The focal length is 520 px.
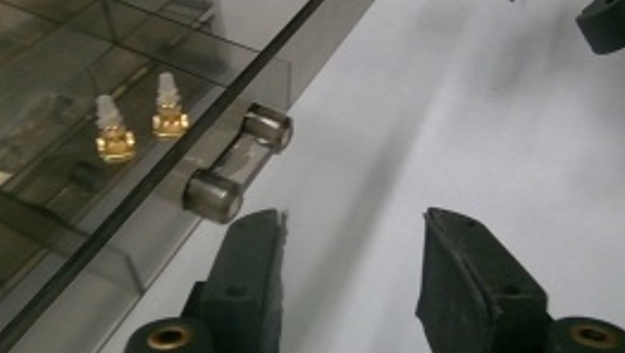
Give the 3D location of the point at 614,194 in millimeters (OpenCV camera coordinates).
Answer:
(131, 8, 227)

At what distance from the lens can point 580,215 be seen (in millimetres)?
218

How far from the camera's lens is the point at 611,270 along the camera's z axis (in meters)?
0.200

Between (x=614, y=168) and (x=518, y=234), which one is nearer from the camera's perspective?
(x=518, y=234)

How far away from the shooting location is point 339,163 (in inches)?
9.30

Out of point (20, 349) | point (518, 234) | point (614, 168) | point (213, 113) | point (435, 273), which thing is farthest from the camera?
point (614, 168)

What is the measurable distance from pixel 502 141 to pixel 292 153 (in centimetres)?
9.9

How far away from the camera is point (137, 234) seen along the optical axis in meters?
0.096

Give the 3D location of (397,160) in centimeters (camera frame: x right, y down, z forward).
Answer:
(3.8, -0.7, 23.8)

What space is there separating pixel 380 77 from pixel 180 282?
0.499ft

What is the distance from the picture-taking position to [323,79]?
0.276 metres

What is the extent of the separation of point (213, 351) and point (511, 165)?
202 millimetres

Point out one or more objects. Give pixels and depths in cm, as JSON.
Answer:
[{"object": "handle", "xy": [234, 158], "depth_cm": 12.3}]

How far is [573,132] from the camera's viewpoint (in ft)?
0.828

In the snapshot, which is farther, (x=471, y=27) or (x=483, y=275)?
(x=471, y=27)

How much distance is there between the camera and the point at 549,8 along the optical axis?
32.6 cm

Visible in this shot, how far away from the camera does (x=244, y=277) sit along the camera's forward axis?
7.7 cm

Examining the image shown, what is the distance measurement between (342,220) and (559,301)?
0.088 m
